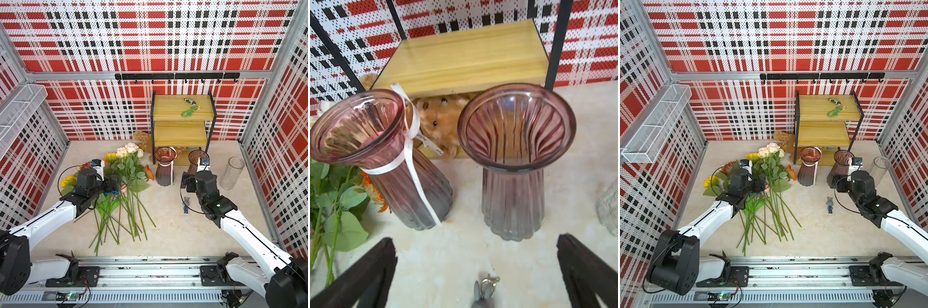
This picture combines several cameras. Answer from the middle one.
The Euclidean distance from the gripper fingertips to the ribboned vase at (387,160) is 0.14 m.
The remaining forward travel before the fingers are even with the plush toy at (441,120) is 0.26 m.
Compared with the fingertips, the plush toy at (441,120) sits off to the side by 0.07 m left.
